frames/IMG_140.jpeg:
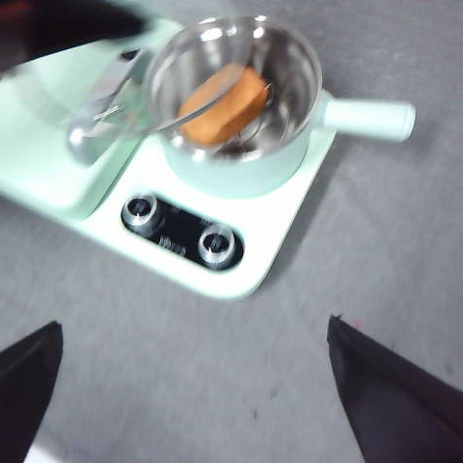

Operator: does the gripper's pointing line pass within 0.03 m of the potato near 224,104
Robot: no
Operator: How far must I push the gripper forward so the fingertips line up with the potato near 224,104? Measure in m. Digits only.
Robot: 0.288
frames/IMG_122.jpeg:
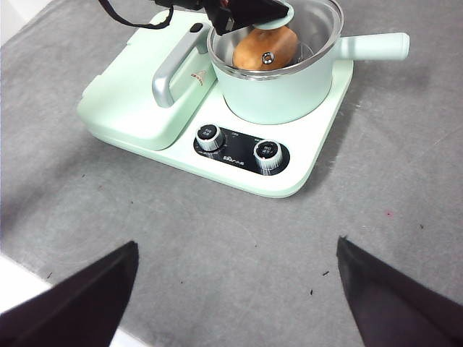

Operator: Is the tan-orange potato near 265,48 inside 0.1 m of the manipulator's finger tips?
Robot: no
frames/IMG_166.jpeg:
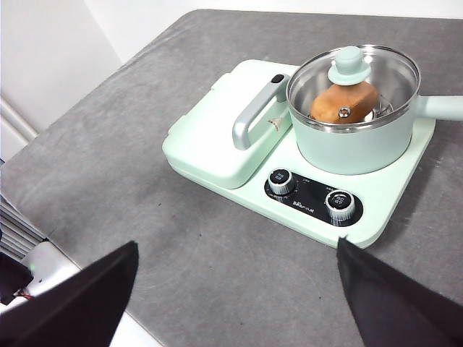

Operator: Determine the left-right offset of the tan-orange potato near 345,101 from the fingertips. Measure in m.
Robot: 0.131 right
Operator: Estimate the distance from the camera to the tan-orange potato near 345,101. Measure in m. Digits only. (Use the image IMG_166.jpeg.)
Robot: 0.399
